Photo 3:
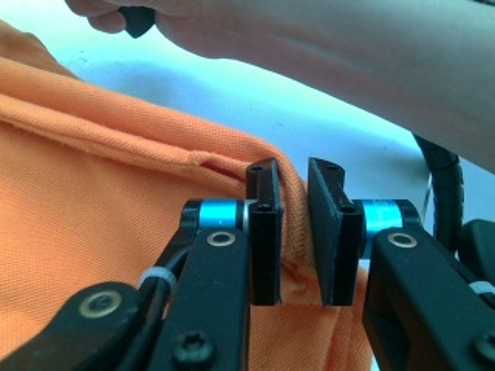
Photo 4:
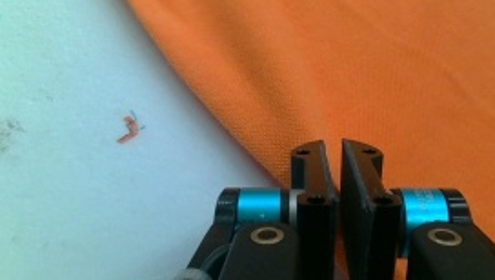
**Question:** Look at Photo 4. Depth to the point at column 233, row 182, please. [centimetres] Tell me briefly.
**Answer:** The depth is 12.5 cm.

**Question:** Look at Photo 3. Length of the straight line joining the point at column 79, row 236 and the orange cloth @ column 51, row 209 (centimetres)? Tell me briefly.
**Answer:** About 2.1 cm apart.

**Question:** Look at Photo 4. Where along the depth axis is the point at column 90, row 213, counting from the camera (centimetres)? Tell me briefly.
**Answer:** Looks like 12.1 cm.

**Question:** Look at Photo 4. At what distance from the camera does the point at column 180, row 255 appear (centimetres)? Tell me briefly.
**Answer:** Somewhere near 11.3 cm.

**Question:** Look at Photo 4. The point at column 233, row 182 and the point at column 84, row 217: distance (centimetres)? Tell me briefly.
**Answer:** Around 4.4 cm.

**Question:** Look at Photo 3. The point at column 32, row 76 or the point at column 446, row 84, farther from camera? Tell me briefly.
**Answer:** The point at column 32, row 76 is more distant.

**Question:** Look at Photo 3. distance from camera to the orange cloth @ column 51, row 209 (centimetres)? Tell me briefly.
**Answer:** 17.1 cm, roughly.

